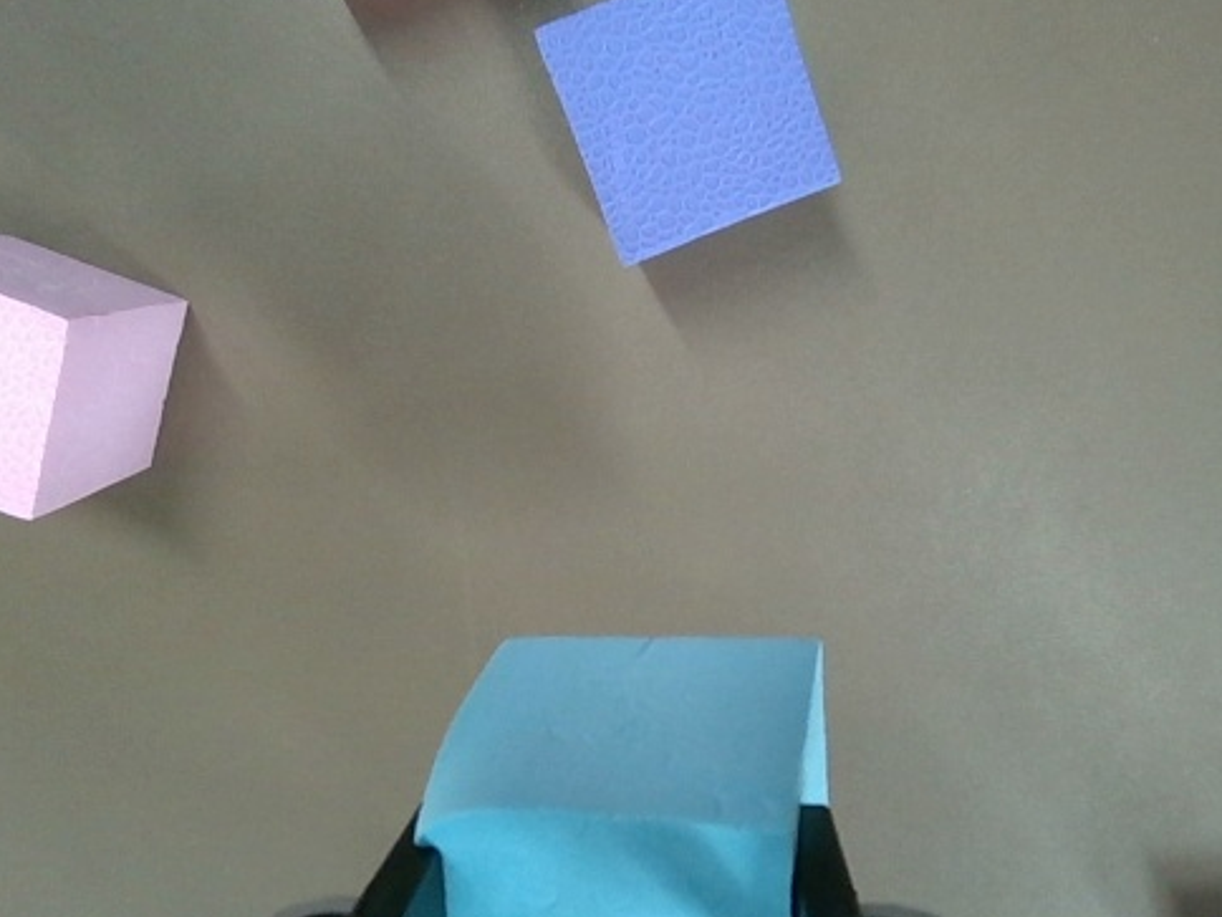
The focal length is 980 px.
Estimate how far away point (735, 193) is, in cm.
24.7
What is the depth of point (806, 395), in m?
0.322
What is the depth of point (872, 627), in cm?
34.4
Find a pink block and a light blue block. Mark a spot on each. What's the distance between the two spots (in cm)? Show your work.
Pink block: pixel (16, 357), depth ~ 25.9 cm
Light blue block: pixel (617, 791), depth ~ 13.6 cm
Offset across the image ~ 18.8 cm
Depth offset = 25.9 - 13.6 = 12.3 cm
Total distance = sqrt(offset across the image**2 + depth offset**2) = sqrt(18.8**2 + 12.3**2) = 22.5 cm
